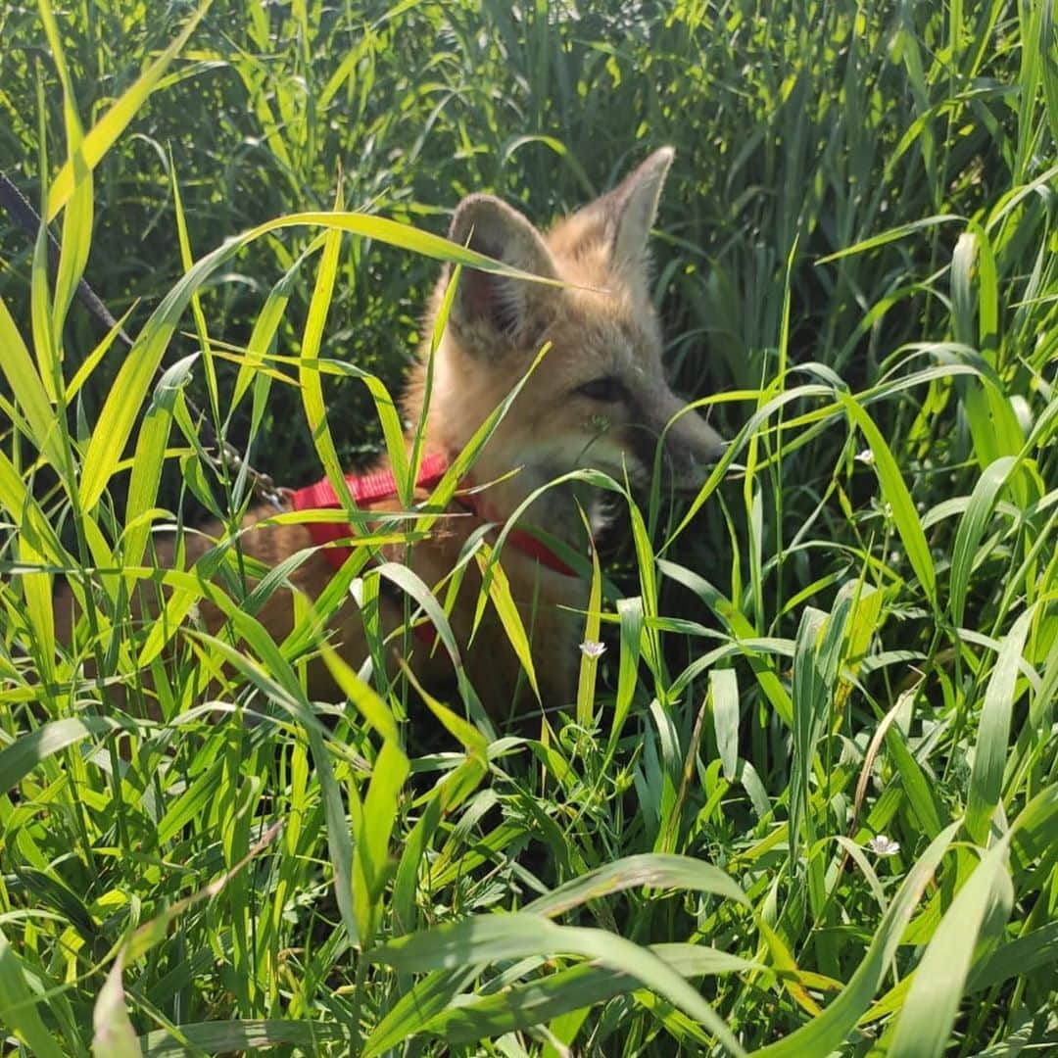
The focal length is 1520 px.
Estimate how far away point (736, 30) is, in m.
0.910
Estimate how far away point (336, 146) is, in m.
0.913
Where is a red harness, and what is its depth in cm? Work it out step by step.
Pixel: (387, 491)
Edge pixels: (292, 495), (576, 573)
Span in the image = √((576 − 292)² + (573 − 495)²) = 295 px
True span ≈ 14.5 cm
Depth = focal length × true span / span in the image = 1520 × 14.5 / 295 = 74.7 cm
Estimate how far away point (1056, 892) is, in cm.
53.4
